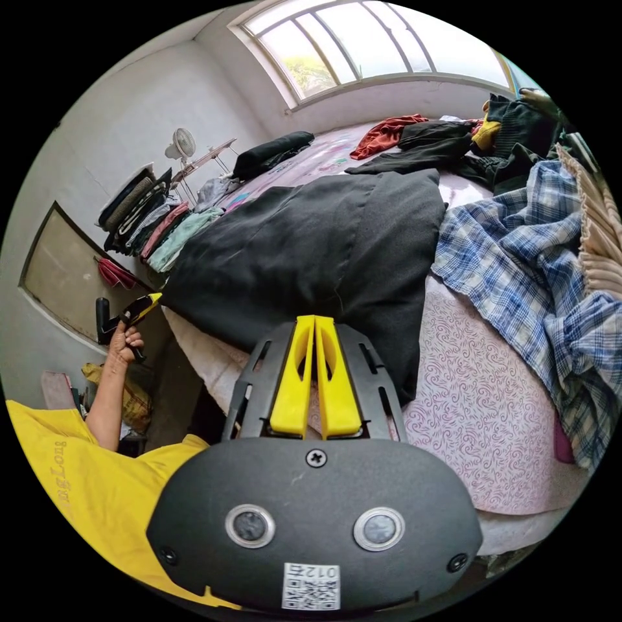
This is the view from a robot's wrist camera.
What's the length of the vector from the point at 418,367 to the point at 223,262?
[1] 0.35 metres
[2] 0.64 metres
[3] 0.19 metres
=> 1
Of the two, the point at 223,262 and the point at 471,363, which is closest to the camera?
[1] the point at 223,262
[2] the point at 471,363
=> 2
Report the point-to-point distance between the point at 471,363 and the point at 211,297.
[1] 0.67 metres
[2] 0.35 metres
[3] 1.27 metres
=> 2
